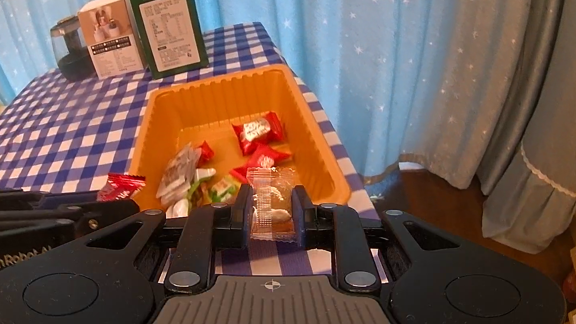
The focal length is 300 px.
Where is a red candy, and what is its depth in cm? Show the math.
Pixel: (264, 129)
Opposite edges: (238, 140), (281, 125)
Size in the image = √((281 − 238)² + (140 − 125)²) = 46 px
Physical size ≈ 5.9 cm
Distance from the camera = focal length × physical size ÷ size in the image = 300 × 5.9 ÷ 46 = 38.5 cm
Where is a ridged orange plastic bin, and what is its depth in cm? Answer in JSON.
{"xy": [195, 111], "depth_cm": 44.5}
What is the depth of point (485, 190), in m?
1.039
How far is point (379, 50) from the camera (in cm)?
85.2
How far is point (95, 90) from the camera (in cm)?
60.5
